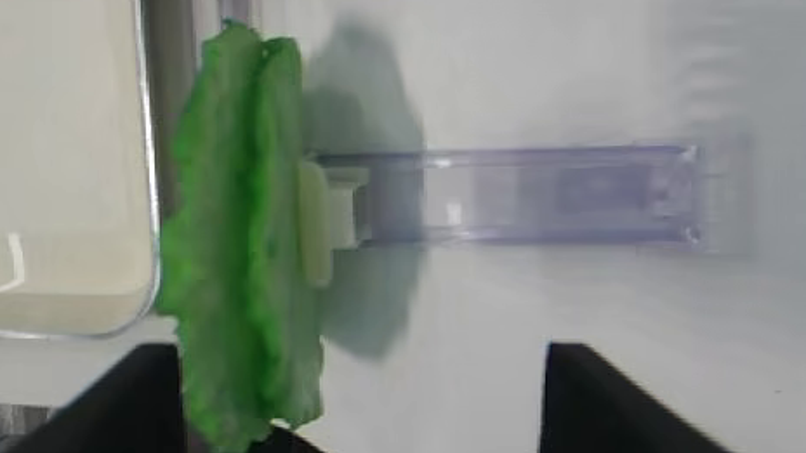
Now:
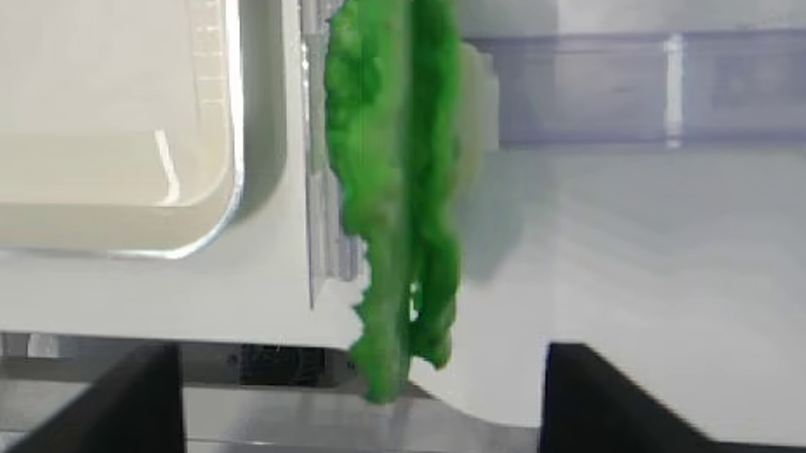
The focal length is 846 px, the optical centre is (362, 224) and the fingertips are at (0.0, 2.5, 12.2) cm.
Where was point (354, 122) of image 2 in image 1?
[163, 231]
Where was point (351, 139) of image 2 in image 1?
[163, 243]
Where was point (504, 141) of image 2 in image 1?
[371, 239]
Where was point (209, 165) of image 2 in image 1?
[142, 260]
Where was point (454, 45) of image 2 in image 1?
[267, 169]
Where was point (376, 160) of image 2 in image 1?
[179, 260]
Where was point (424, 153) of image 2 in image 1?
[239, 253]
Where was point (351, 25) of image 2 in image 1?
[168, 158]
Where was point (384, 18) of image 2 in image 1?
[188, 153]
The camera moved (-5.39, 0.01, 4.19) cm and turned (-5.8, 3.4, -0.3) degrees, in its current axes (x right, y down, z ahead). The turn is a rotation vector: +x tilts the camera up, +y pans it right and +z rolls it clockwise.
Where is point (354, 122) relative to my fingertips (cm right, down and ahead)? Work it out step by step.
Same point in image 1: (163, 231)
Lens distortion: small
Corrected for the turn = (163, 231) rotated by (5.8, -3.4, 0.3) degrees = (108, 143)
Disparity in x = 108 - 354 = -246 px
Pixels from centre = 108 - 362 = -254 px
Depth = (focal length * move right - pixels from centre * move ahead) / disparity = (846 * (-5.39) - (-254) * 4.19) / (-246) = (-4559.94 - (-1064.26)) / (-246) = -3495.68 / (-246) = 14.2 cm
Right of the camera = (x - centre x) * depth / focal length = (354 - 362) * 14.2 / 846 = -0.1 cm
Down from the camera = (y - centre y) * depth / focal length = (122 - 224) * 14.2 / 846 = -1.7 cm
Offset = (right, down, depth) - fingertips = (-0.1, -1.7, 14.2) - (0.0, 2.5, 12.2) = (-0.1, -4.2, 2.0) cm
Between the fingers? no
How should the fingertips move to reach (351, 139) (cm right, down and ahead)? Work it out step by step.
Same point in image 1: (163, 243)
Lens distortion: small
Corrected for the turn = (163, 243) rotated by (5.8, -3.4, 0.3) degrees = (109, 156)
Disparity in x = 109 - 351 = -242 px
Pixels from centre = 109 - 362 = -253 px
Depth = (focal length * move right - pixels from centre * move ahead) / disparity = (846 * (-5.39) - (-253) * 4.19) / (-242) = (-4559.94 - (-1060.07)) / (-242) = -3499.87 / (-242) = 14.5 cm
Right of the camera = (x - centre x) * depth / focal length = (351 - 362) * 14.5 / 846 = -0.2 cm
Down from the camera = (y - centre y) * depth / focal length = (139 - 224) * 14.5 / 846 = -1.5 cm
Offset = (right, down, depth) - fingertips = (-0.2, -1.5, 14.5) - (0.0, 2.5, 12.2) = (-0.2, -4.0, 2.3) cm
Between the fingers? no
